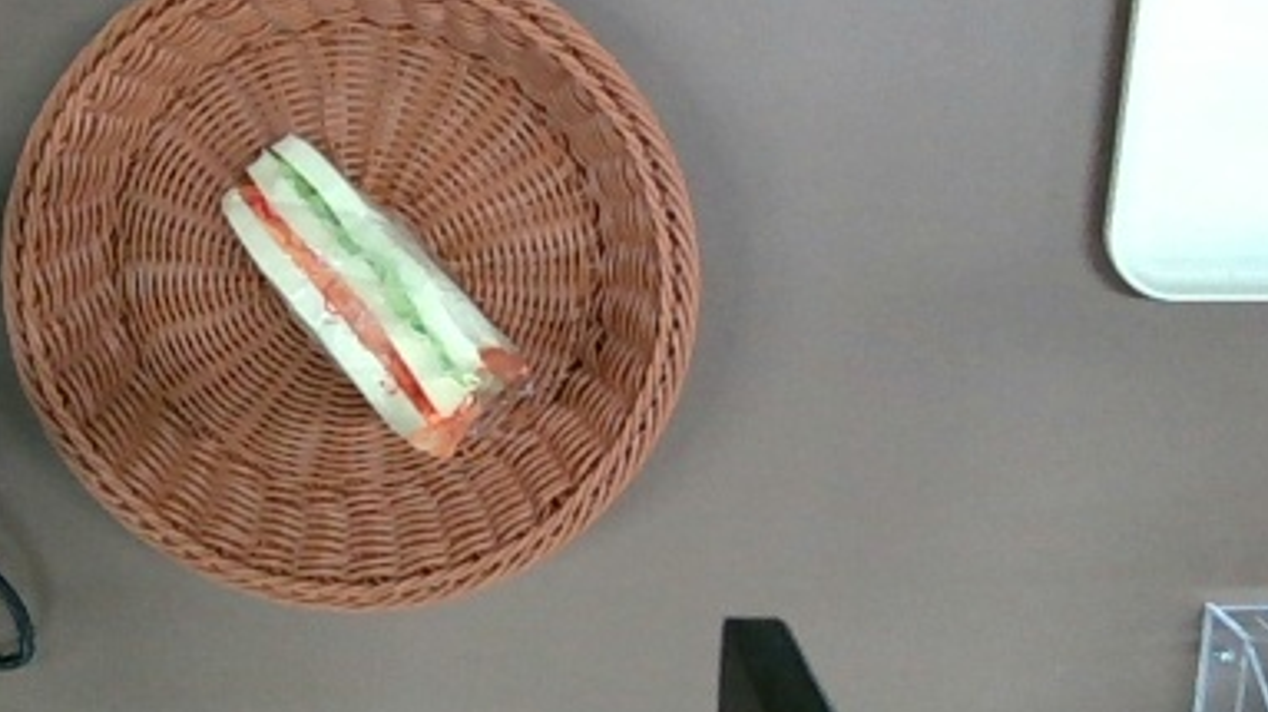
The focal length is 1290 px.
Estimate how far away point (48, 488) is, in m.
0.619
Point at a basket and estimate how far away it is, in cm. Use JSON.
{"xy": [458, 97], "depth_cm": 55.7}
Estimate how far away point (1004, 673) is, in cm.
63.8
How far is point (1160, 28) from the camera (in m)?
0.561
